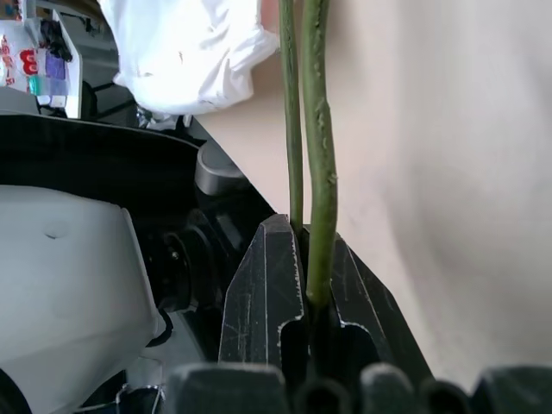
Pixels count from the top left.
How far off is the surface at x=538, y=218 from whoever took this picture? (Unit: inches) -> About 3.7 inches.
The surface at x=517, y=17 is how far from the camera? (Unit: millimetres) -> Somewhere near 92 millimetres.
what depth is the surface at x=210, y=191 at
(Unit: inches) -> Looks like 16.2 inches.
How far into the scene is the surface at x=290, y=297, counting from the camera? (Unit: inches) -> Approximately 2.4 inches.
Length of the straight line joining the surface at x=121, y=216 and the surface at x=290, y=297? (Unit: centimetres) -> 29.5 centimetres or so.
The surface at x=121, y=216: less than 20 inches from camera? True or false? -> True.
